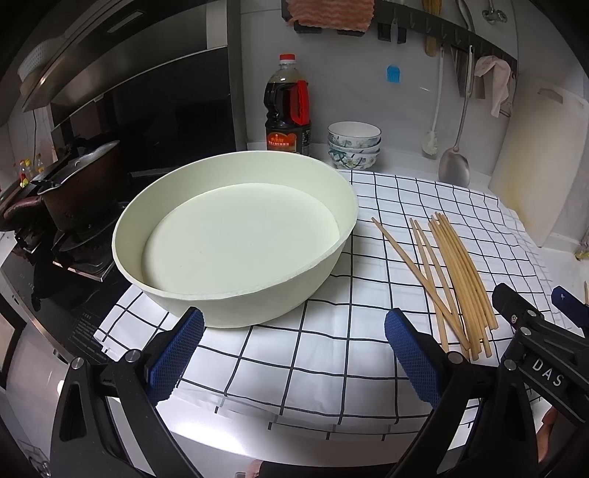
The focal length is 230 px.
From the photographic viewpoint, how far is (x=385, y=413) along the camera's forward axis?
136 millimetres

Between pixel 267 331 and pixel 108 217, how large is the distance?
1.043 ft

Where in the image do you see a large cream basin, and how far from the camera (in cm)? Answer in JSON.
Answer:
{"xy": [235, 235], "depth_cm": 27.5}

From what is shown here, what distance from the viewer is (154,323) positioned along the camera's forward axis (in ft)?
0.633

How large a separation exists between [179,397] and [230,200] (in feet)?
0.917

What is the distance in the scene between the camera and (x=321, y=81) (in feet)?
1.382

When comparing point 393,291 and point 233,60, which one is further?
point 233,60

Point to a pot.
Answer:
(74, 191)

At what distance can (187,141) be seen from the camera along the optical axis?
472mm

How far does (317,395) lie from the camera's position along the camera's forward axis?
154 mm

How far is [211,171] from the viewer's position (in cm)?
34.8

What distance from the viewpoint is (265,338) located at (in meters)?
0.198

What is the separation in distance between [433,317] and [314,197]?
0.774ft

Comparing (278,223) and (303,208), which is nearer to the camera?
(278,223)

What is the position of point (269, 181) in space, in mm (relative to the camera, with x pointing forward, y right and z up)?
(370, -42, 110)

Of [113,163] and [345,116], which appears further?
[345,116]

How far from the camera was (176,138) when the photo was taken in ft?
1.531

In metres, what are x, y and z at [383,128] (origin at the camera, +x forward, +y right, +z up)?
(0.474, 0.220, 0.291)

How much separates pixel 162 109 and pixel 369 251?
0.562 m
